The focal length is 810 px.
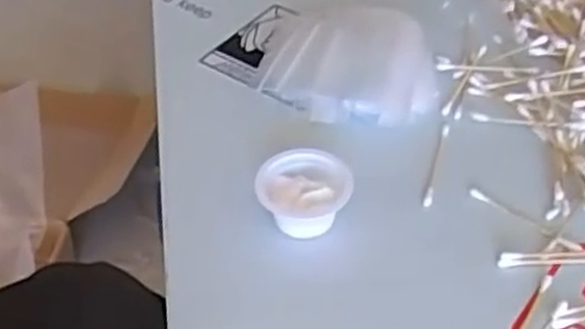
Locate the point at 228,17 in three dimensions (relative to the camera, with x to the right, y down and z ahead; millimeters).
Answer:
(-49, -114, 629)

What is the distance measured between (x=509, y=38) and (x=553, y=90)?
0.062 metres

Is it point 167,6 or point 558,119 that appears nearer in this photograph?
point 558,119

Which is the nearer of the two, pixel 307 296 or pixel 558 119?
pixel 307 296

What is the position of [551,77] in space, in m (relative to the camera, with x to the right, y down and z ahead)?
(0.174, -0.058, 0.542)

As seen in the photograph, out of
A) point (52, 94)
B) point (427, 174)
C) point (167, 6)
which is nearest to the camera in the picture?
point (427, 174)

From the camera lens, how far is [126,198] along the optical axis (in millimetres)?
1052

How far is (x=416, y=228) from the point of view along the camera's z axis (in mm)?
465

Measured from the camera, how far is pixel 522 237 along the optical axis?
0.459m

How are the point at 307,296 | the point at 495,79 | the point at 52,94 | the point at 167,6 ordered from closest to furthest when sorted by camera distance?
the point at 307,296
the point at 495,79
the point at 167,6
the point at 52,94

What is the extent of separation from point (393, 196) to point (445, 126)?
0.075 m

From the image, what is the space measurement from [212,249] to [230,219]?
0.077ft

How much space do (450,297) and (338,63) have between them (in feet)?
0.599

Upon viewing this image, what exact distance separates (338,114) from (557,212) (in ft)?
0.487

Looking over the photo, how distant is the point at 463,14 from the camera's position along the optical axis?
59.5 centimetres

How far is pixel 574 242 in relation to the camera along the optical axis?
0.458 m

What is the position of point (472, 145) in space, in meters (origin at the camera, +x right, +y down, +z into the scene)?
(0.115, -0.012, 0.513)

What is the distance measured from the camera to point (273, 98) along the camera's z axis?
0.538 metres

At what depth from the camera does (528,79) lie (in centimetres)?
54.8

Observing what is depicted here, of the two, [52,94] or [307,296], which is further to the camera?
[52,94]

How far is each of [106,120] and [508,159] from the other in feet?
2.977

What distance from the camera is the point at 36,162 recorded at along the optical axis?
3.233 ft

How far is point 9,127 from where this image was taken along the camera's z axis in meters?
1.023
